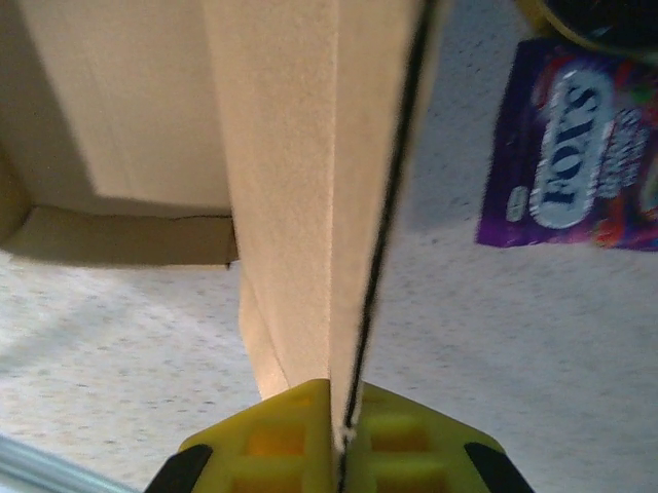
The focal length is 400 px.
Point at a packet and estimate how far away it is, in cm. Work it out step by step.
Location: (572, 180)
Opposite edges: (566, 243), (571, 46)
Apparent size = sqrt((571 - 566)^2 + (243 - 46)^2) = 197 px
Physical size: about 12.4 cm
Distance from the camera = focal length * physical size / apparent size = 400 * 12.4 / 197 = 25.2 cm
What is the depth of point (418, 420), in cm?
7.0
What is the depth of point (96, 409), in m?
0.307
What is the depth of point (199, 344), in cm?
30.0
